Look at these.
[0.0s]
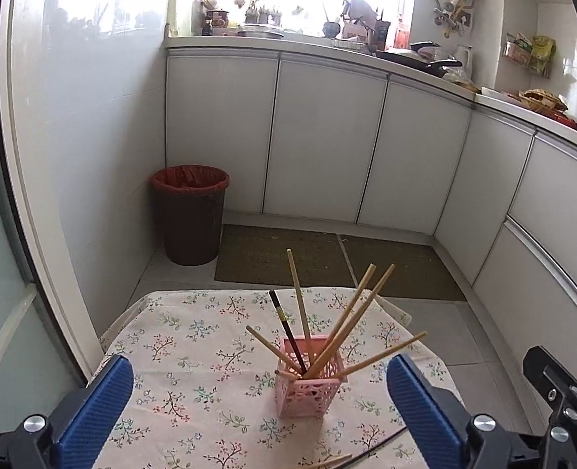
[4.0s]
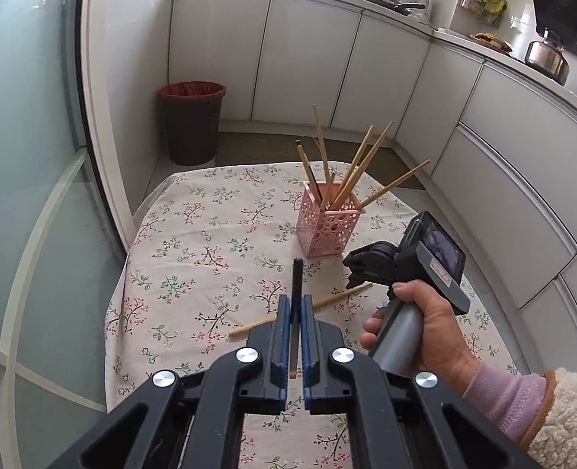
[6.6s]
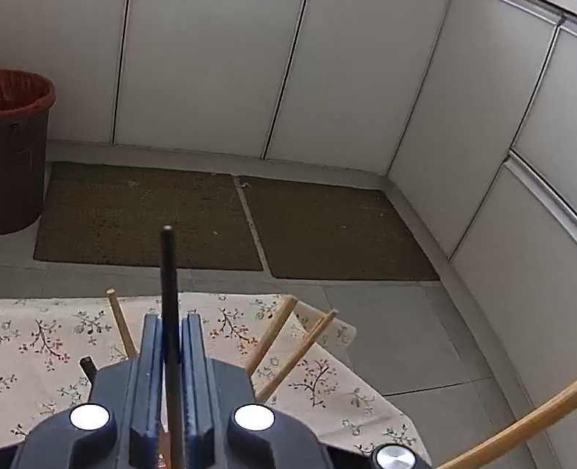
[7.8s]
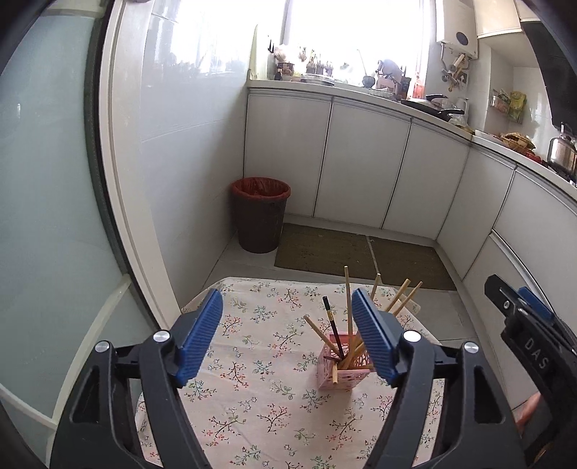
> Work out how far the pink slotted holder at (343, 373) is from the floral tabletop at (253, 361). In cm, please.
17.9
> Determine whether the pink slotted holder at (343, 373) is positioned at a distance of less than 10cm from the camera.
No
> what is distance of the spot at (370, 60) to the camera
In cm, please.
116.0
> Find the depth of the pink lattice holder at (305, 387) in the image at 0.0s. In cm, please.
34.8
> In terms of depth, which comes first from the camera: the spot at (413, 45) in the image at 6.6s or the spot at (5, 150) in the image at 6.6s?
spot at (5, 150) in the image at 6.6s
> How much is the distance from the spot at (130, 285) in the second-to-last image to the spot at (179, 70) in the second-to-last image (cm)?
51.3
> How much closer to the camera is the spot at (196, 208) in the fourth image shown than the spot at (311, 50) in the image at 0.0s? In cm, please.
26.4
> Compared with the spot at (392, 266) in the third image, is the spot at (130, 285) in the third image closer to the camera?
Yes
